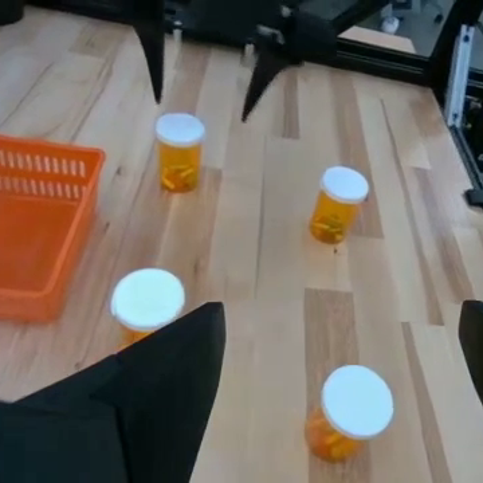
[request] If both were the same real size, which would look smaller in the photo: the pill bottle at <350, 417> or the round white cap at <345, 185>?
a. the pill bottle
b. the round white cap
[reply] b.
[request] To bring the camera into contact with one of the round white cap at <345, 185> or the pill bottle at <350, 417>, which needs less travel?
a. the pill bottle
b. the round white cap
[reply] a.
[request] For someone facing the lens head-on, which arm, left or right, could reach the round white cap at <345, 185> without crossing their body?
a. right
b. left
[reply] b.
